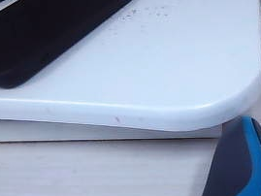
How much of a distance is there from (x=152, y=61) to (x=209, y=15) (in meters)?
0.068

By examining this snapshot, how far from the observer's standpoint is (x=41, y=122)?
0.315 metres

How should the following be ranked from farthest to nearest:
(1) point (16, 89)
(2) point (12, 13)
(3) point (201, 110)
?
(2) point (12, 13) → (1) point (16, 89) → (3) point (201, 110)

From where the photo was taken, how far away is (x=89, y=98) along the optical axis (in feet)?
0.901

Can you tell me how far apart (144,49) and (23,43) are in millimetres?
85

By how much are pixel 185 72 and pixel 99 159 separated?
0.091 m

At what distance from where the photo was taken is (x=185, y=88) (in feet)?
0.868

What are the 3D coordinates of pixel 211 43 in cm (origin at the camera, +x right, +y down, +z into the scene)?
(5.5, -3.7, 30.0)

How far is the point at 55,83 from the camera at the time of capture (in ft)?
0.964

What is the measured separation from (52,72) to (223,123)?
0.392 ft

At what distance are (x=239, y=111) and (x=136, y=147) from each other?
0.306 ft

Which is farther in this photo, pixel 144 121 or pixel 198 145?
pixel 198 145

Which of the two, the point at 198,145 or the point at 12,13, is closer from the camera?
the point at 198,145

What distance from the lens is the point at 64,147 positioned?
0.335 m

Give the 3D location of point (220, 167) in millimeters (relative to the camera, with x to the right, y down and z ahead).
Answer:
(45, 35, 218)

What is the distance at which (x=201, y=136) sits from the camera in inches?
12.27

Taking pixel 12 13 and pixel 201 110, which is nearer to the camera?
pixel 201 110

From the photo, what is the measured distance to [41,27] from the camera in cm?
33.9

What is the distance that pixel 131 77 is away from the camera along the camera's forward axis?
28.4 cm

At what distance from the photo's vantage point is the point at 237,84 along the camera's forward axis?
25.8cm

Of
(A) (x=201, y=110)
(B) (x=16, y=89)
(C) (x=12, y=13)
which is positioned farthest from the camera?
(C) (x=12, y=13)

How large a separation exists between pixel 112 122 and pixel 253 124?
0.086 m

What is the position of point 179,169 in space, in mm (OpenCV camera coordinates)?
(32, 48, 293)
